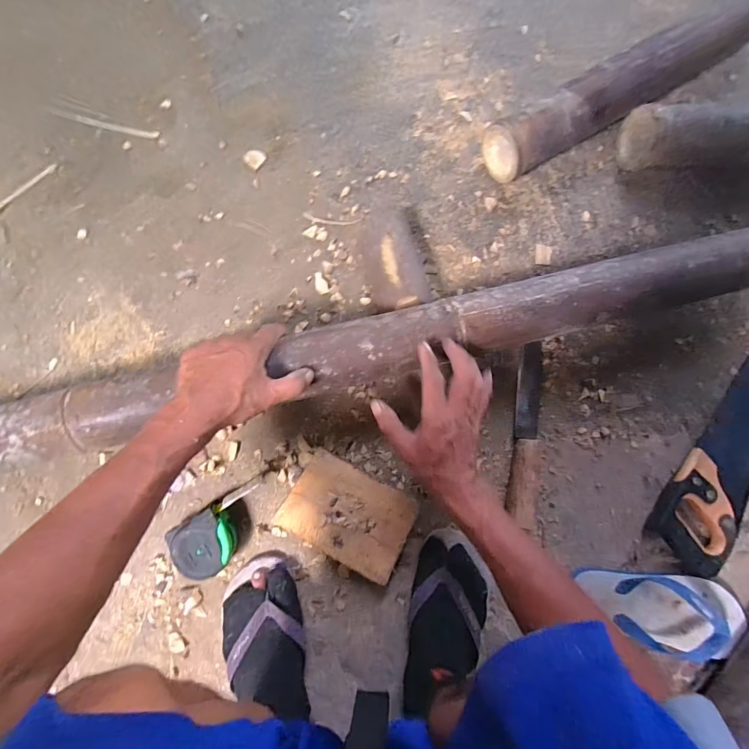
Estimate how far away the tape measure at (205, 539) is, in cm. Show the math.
Edges: (172, 563), (235, 527)
Actual span ≈ 9.6 cm
Span in pixels = √((235 − 172)² + (563 − 527)²) = 73 px
Focal length ≈ 380 px
Depth = focal length × actual span ÷ span in pixels = 380 × 9.6 ÷ 73 = 50.0 cm
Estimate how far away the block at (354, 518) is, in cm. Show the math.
Edges: (291, 487), (403, 550)
Actual span ≈ 17.5 cm
Span in pixels = √((403 − 291)² + (550 − 487)²) = 129 px
Depth = focal length × actual span ÷ span in pixels = 380 × 17.5 ÷ 129 = 51.6 cm
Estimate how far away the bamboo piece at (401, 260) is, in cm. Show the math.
Edges: (378, 211), (405, 307)
Actual span ≈ 14.1 cm
Span in pixels = √((405 − 378)² + (307 − 211)²) = 100 px
Depth = focal length × actual span ÷ span in pixels = 380 × 14.1 ÷ 100 = 53.6 cm
